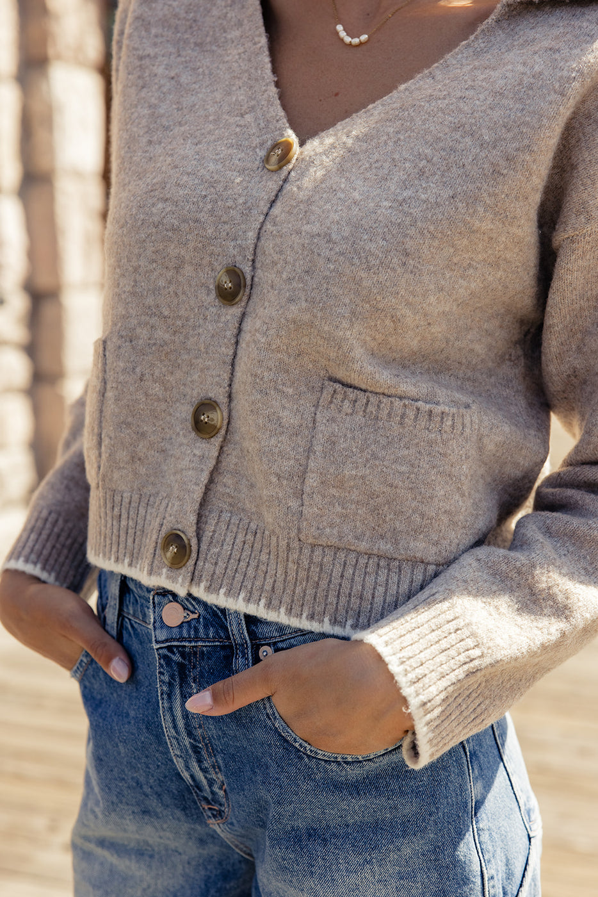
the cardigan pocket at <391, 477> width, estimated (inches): 4.9
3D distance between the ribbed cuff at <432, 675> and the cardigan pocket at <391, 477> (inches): 5.2
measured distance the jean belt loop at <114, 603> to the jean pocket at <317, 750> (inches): 7.9
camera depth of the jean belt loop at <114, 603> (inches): 35.9
